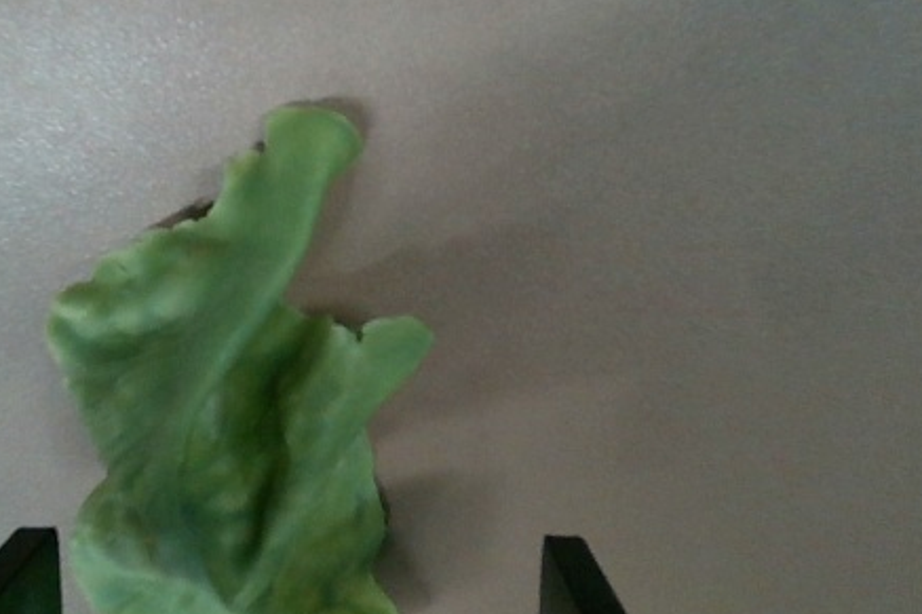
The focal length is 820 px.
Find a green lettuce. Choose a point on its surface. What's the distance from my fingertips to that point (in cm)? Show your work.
Where the fingertips would meet: pixel (301, 575), depth ≈ 16.4 cm
Green lettuce: pixel (231, 526), depth ≈ 14.4 cm
Ahead = object depth - fingertip depth = 14.4 - 16.4 = -2.0 cm
Right of the fingertips ≈ -1.1 cm
Down from the fingertips ≈ -1.6 cm
Total distance = sqrt(ahead^2 + right^2 + down^2) = sqrt((-2.0)^2 + (-1.1)^2 + (-1.6)^2) = 2.8 cm
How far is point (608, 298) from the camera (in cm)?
16.6
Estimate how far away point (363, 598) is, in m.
0.177
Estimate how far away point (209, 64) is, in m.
0.152
